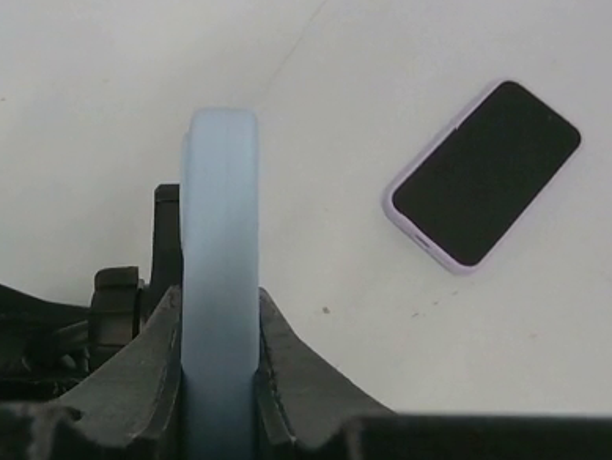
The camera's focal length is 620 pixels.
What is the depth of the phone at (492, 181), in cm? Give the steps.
Actual span ~ 7.4 cm
Edge pixels: (440, 135), (525, 210)
Span in the image = sqrt((525 - 440)**2 + (210 - 135)**2) = 113 px
Depth = focal length * actual span / span in the image = 620 * 7.4 / 113 = 40.6 cm
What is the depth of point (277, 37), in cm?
45.1
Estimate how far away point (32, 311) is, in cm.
19.5
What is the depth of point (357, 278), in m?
0.387
